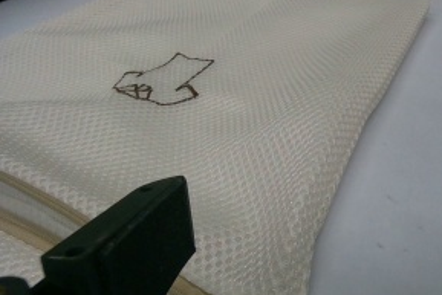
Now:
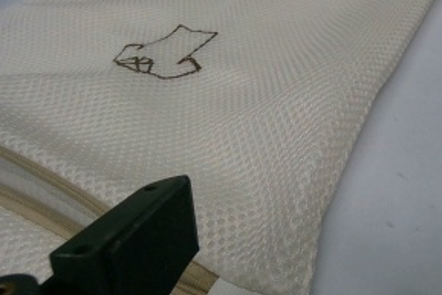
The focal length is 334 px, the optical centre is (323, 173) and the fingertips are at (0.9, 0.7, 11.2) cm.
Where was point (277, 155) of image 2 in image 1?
[272, 179]
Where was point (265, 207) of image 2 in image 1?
[260, 230]
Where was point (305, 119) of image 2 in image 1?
[298, 145]
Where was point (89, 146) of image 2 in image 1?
[90, 172]
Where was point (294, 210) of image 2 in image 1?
[288, 233]
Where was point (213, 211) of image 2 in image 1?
[210, 234]
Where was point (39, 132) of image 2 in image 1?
[41, 158]
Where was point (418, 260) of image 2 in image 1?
[408, 280]
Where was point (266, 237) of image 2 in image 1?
[262, 259]
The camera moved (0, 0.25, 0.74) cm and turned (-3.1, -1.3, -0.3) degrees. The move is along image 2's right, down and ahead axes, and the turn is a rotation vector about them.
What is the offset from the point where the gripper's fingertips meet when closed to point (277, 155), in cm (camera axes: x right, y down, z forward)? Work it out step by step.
Match in image 1: (272, 179)
Lens distortion: small
Corrected for the turn = (272, 179) rotated by (3.1, 1.3, 0.3) degrees = (280, 161)
Disparity in y = 161 - 155 = 6 px, too small to triangulate
Estimated depth ~ 14.5 cm
Right of the camera = (x - centre x) * depth / focal length = (277 - 323) * 14.5 / 334 = -2.0 cm
Down from the camera = (y - centre y) * depth / focal length = (155 - 173) * 14.5 / 334 = -0.8 cm
From the fingertips = (right, down, depth) - fingertips = (-2.0, -0.8, 14.5) - (0.9, 0.7, 11.2) = (-2.9, -1.5, 3.3) cm
Is that point where the fingertips would close? no
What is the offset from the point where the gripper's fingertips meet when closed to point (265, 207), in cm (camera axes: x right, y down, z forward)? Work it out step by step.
Match in image 1: (260, 230)
Lens distortion: small
Corrected for the turn = (260, 230) rotated by (3.1, 1.3, 0.3) degrees = (268, 211)
Disparity in y = 211 - 207 = 4 px, too small to triangulate
Estimated depth ~ 13.1 cm
Right of the camera = (x - centre x) * depth / focal length = (265 - 323) * 13.1 / 334 = -2.3 cm
Down from the camera = (y - centre y) * depth / focal length = (207 - 173) * 13.1 / 334 = 1.3 cm
From the fingertips = (right, down, depth) - fingertips = (-2.3, 1.3, 13.1) - (0.9, 0.7, 11.2) = (-3.2, 0.6, 1.9) cm
Is that point where the fingertips would close? no
